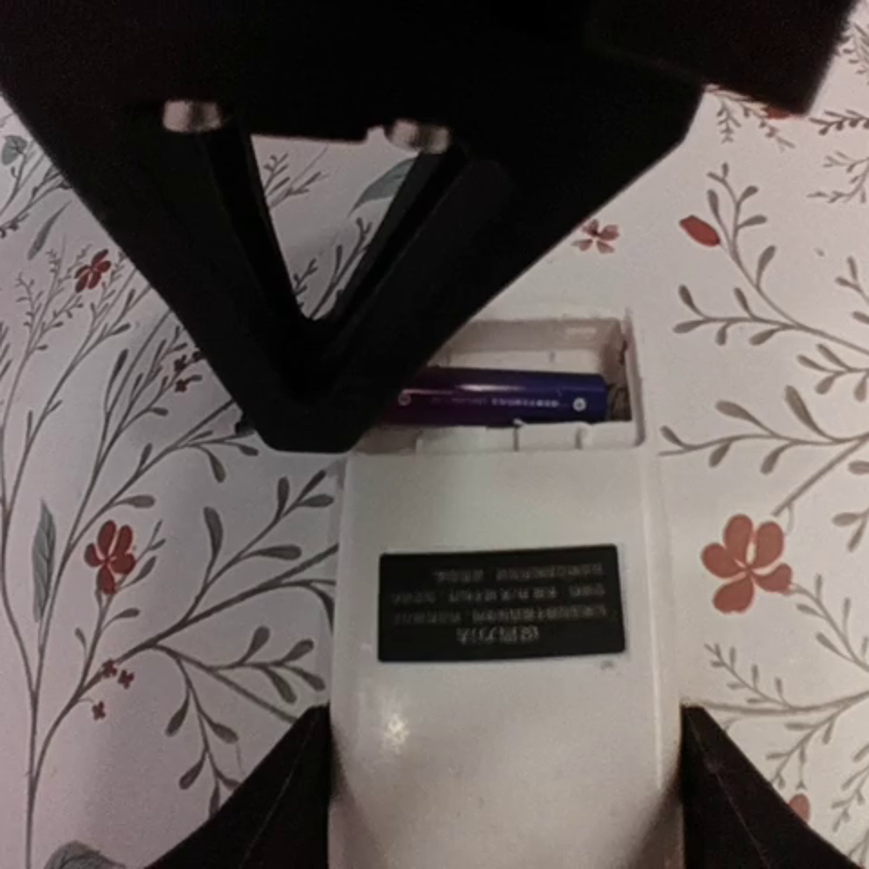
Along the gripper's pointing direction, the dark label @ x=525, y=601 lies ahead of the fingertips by 0.007 m.
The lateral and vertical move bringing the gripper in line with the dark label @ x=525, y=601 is 0.003 m to the right and 0.025 m up.
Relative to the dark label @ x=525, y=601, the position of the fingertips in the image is lower.
